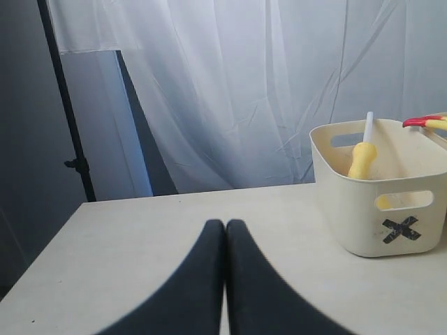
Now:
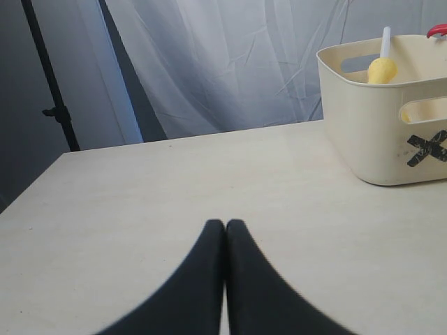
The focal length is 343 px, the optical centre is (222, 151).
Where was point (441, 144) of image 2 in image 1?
[410, 226]
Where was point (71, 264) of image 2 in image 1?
[98, 319]
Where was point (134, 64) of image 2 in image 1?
[148, 119]
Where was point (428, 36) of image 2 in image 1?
[403, 126]
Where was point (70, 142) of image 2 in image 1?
[88, 191]
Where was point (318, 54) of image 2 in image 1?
[310, 133]
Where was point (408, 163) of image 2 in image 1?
[384, 240]
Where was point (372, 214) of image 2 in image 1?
[353, 284]
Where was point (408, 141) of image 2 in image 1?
[383, 223]
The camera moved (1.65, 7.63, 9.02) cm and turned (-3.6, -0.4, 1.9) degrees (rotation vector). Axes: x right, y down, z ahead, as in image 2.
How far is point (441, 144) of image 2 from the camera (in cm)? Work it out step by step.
Same point in image 1: (410, 226)
Lens distortion: small
Corrected for the turn = (410, 226) rotated by (3.6, 0.4, -1.9) degrees = (413, 198)
Parallax in y = 198 - 144 = 54 px
Pixels from centre = 198 - 151 = 47 px
Depth = (focal length · move down - pixels from centre · move ahead) / parallax = (343 · 7.63 - 47 · 9.02) / 54 = (2617.09 - 423.94) / 54 = 2193.15 / 54 = 40.6 cm
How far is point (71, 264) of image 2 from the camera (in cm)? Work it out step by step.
Same point in image 1: (98, 319)
Lens distortion: small
Corrected for the turn = (98, 319) rotated by (3.6, 0.4, -1.9) degrees = (109, 296)
Parallax in x = 109 - 71 = 38 px
Pixels from centre = 109 - 222 = -113 px
Depth = (focal length · move right - pixels from centre · move ahead) / parallax = (343 · 1.65 - (-113) · 9.02) / 38 = (565.95 - (-1019.26)) / 38 = 1585.21 / 38 = 41.7 cm
